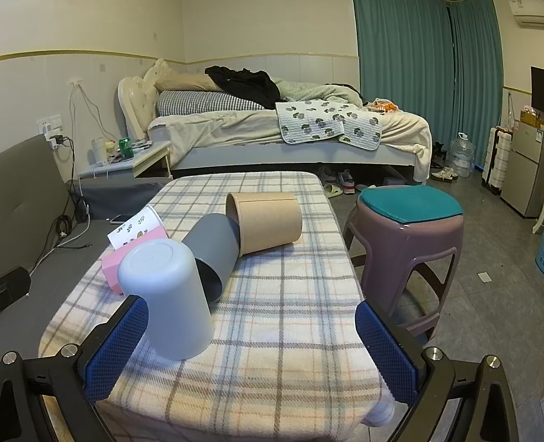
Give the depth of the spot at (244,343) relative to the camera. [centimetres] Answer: It's roughly 22 cm from the lens.
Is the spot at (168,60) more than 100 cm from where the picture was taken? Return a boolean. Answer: True
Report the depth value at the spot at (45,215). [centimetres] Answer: Estimated at 66 cm.
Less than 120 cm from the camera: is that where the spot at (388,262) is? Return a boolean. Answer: True
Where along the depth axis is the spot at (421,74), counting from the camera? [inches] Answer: Depth: 96 in.
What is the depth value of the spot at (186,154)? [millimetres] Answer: The spot at (186,154) sits about 1522 mm away.
